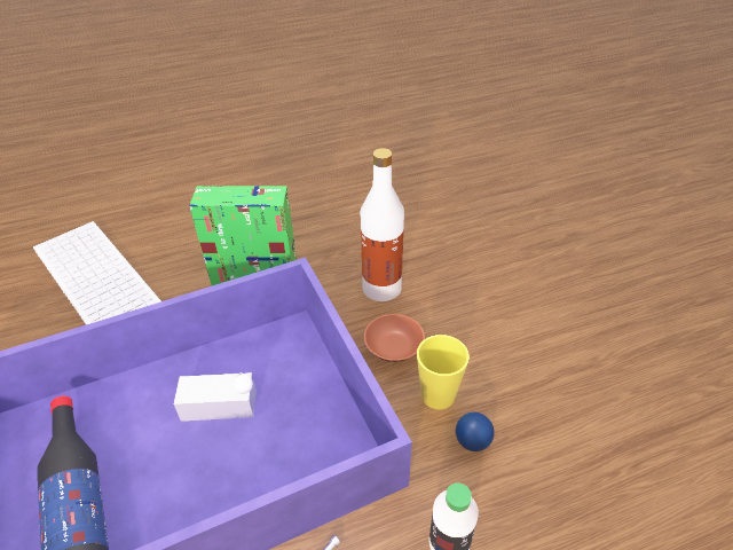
### Between the keyboard seen at <94, 274> and the bottle seen at <454, 519>, how far is it? Reply in plain English.
Estimated: 84.0 cm.

### please estimate depth for the bottle seen at <454, 519>
Reply in plain English.
The depth is 70.5 cm.

### From this vantage point, how far off is the keyboard seen at <94, 274>? Reply in plain English.
It's 116.1 cm away.

### So how far away from us is the box seen at <212, 398> in this picture? Reply in plain English.
Roughly 90.4 cm.

### If you measured straight from the box seen at <212, 398> to the point at <15, 477> with a ruler, what would you get? Reply in plain English.
Around 30.3 cm, point to point.

### Give the depth of the point at <15, 477> relative to the camera. Reply in plain English.
About 86.7 cm.

